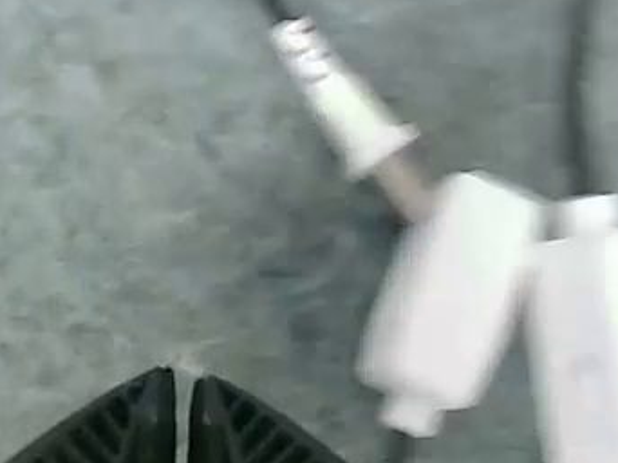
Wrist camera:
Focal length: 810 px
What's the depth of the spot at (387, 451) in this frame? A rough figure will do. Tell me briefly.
Close to 194 mm.
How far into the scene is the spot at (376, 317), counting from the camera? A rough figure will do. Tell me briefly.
The depth is 196 mm.
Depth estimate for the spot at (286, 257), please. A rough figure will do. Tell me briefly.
I'd estimate 192 mm.
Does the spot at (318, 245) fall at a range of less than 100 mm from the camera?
No
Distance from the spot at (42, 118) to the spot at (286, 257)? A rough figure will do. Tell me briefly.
About 64 mm, straight-line.
